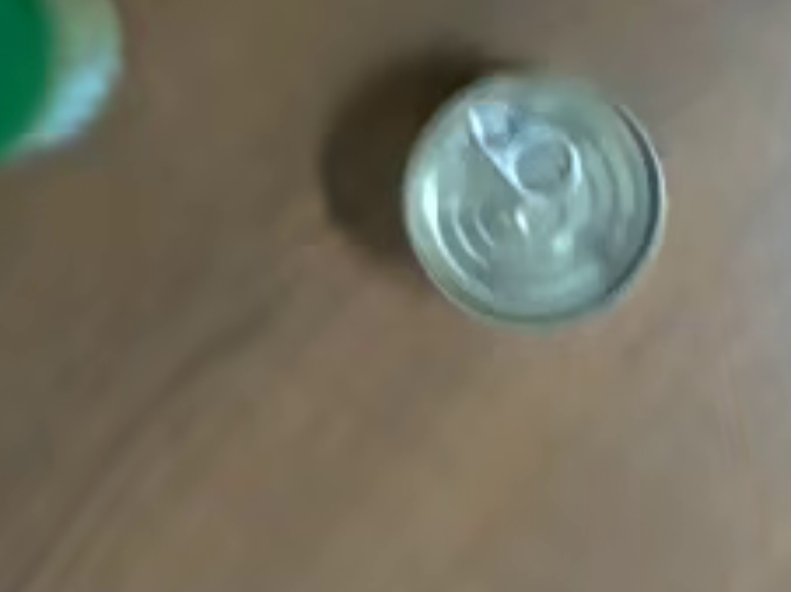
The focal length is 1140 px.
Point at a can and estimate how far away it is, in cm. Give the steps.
Pixel: (537, 173)
Edges: (404, 201), (663, 201)
Apparent size = 663 − 404 = 259 px
Actual size ≈ 7.6 cm
Distance from the camera = focal length × actual size ÷ apparent size = 1140 × 7.6 ÷ 259 = 33.5 cm
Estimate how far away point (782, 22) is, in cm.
35.8
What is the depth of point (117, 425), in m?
0.374
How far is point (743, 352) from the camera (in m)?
0.373
